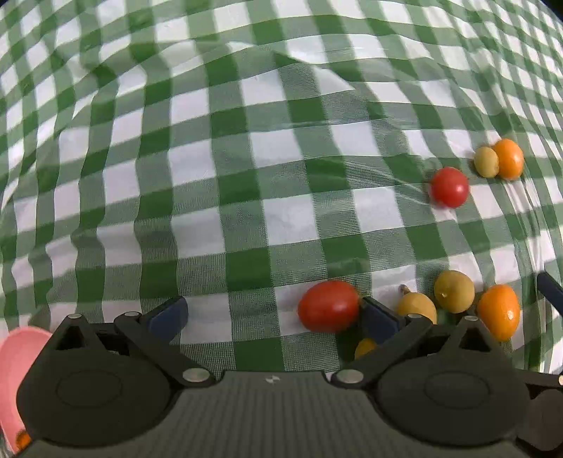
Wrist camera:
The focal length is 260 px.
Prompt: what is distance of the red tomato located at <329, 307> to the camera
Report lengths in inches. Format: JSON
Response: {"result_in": 5.1}

